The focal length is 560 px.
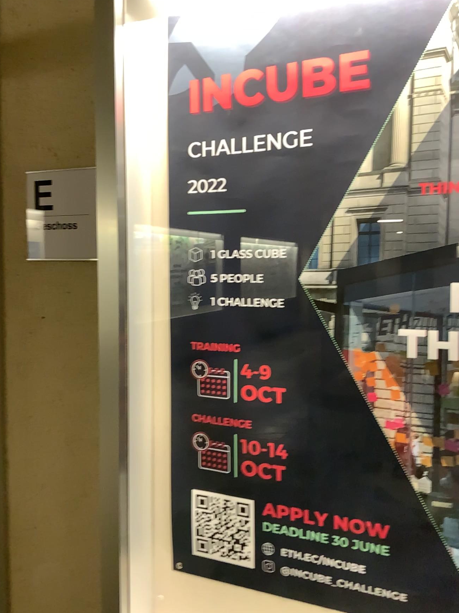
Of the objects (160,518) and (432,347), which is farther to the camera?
(160,518)

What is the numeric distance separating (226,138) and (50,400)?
0.76m

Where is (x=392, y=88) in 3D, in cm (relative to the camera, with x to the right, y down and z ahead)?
(28, -38, 96)

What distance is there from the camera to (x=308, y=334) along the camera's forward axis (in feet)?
3.50

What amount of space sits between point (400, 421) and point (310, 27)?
725 mm

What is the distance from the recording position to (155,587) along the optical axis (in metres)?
1.25

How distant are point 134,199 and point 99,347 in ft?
1.03

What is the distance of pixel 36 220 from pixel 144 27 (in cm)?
52

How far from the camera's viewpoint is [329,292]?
40.8 inches

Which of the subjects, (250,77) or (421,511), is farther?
(250,77)

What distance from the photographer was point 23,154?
1373 millimetres

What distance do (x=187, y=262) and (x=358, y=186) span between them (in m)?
0.38

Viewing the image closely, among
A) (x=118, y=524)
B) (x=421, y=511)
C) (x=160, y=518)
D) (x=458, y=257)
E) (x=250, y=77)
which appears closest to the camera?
(x=458, y=257)

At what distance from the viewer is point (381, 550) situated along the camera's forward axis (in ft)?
3.38

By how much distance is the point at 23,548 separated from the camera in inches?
57.1

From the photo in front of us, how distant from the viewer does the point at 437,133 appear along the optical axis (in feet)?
3.05

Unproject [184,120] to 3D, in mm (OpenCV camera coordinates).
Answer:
(-92, -380, 1143)

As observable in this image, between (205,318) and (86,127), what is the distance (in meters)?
0.52

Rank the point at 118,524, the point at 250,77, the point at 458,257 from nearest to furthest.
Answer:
the point at 458,257, the point at 250,77, the point at 118,524

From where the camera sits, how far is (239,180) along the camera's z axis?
1.10 meters

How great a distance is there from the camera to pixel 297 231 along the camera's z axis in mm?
1059

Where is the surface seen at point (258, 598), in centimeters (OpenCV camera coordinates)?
(6, 58, 114)
